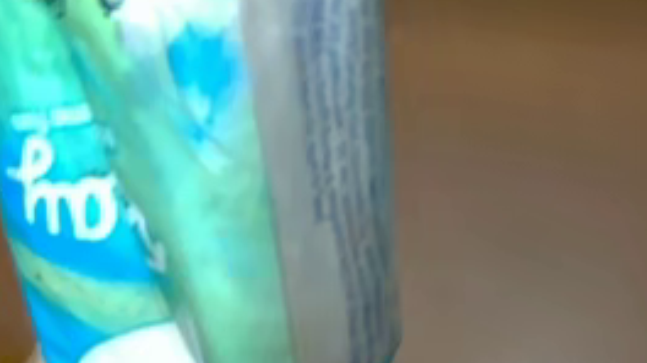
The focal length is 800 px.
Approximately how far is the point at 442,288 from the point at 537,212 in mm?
75

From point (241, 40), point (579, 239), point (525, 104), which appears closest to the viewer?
point (241, 40)

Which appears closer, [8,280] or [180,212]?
[180,212]

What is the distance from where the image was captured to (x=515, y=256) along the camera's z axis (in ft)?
1.569

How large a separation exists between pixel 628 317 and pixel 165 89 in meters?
0.436

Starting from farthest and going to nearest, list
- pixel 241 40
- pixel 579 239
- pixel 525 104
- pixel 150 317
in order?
pixel 525 104, pixel 579 239, pixel 150 317, pixel 241 40

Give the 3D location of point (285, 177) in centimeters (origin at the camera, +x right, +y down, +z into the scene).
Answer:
(-0.4, 0.0, 7.6)

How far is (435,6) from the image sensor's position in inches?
21.67

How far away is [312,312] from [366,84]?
2.6cm

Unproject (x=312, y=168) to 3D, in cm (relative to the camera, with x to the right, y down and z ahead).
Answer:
(-0.1, -0.1, 7.9)

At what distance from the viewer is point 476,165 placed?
50.4 centimetres

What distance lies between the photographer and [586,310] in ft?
1.512

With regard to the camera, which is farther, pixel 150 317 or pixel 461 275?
pixel 461 275

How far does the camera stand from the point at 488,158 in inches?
19.85

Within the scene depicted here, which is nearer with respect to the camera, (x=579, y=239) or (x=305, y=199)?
(x=305, y=199)

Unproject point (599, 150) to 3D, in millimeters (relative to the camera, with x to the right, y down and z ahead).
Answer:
(170, -19, 496)

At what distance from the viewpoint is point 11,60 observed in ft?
0.279

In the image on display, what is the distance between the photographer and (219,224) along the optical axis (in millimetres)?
75

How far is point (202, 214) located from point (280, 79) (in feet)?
0.048

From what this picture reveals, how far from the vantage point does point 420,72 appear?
534 mm

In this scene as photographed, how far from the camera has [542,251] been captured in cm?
47.7

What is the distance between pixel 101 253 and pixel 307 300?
0.027 metres
